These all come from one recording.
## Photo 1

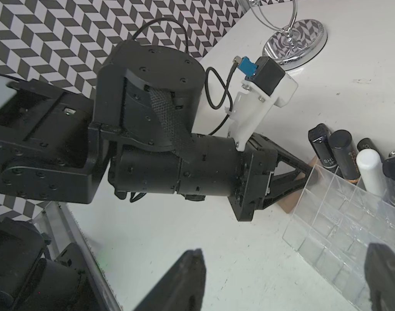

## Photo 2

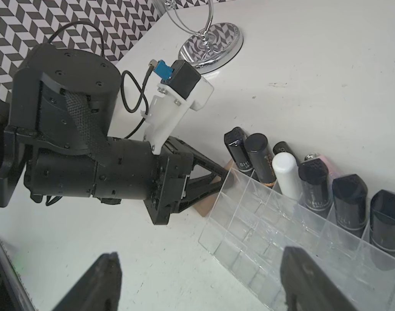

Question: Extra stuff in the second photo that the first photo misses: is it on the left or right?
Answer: right

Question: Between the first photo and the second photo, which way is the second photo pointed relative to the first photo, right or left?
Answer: right

